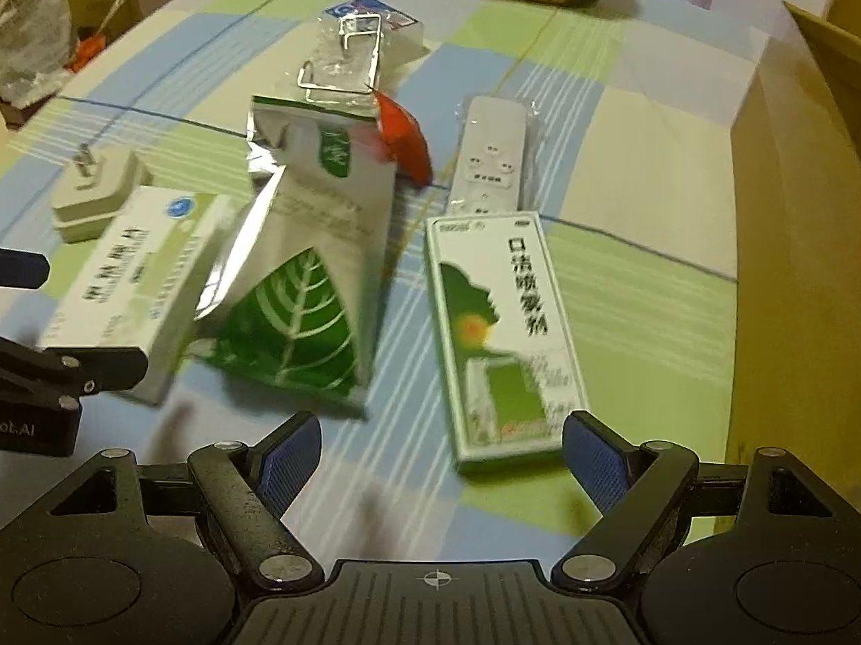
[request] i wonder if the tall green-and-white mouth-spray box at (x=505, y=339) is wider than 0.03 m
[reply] Yes.
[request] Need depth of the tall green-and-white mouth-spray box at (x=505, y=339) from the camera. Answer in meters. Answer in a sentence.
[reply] As far as I can tell, the tall green-and-white mouth-spray box at (x=505, y=339) is 0.210 m from the camera.
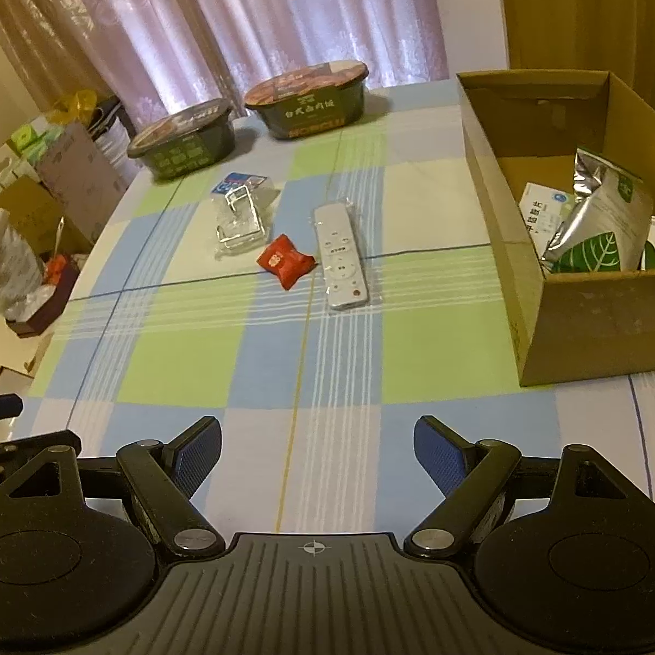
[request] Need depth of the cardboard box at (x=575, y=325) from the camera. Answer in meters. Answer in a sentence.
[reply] As far as I can tell, the cardboard box at (x=575, y=325) is 0.225 m from the camera.
